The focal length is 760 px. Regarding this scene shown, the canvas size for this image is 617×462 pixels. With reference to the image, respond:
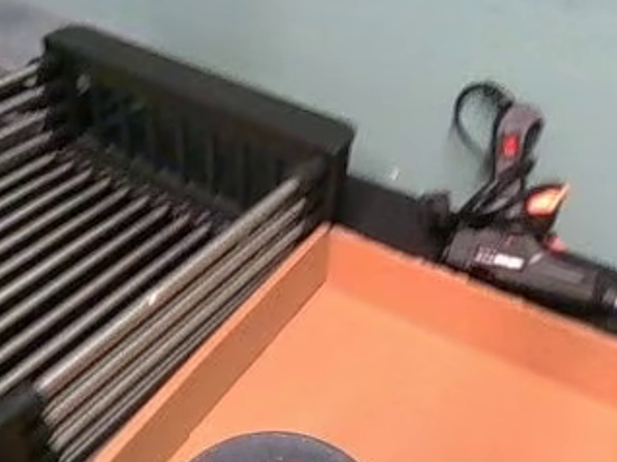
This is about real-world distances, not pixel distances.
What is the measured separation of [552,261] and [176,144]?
9.03 inches

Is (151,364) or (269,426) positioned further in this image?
(269,426)

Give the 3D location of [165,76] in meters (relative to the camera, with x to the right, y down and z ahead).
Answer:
(-0.081, -0.088, 0.448)

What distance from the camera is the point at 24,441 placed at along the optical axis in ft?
0.86

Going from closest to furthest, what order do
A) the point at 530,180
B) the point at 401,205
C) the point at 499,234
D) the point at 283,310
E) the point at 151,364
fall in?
1. the point at 151,364
2. the point at 283,310
3. the point at 499,234
4. the point at 530,180
5. the point at 401,205

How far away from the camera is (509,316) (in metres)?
0.38

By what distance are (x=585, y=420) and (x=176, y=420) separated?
0.652ft

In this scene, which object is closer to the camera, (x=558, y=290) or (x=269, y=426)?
(x=269, y=426)

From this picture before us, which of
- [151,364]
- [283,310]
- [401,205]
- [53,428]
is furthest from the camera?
[401,205]

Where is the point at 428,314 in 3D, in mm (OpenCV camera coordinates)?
(65, 46, 410)

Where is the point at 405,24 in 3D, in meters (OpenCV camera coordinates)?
(0.058, -0.123, 0.463)

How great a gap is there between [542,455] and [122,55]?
328mm

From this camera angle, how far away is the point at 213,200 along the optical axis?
0.47m

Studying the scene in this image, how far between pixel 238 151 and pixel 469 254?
5.63 inches

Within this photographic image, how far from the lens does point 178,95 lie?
17.22 inches

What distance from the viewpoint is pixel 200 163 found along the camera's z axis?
46.9 centimetres

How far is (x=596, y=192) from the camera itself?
44.7 cm

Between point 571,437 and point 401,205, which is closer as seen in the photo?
point 571,437

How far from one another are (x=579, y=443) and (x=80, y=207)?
0.32 m

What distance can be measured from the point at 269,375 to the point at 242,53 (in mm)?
258

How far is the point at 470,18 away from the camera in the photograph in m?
0.44

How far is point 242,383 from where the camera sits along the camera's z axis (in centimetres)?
37.5

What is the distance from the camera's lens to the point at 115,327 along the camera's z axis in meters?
0.30
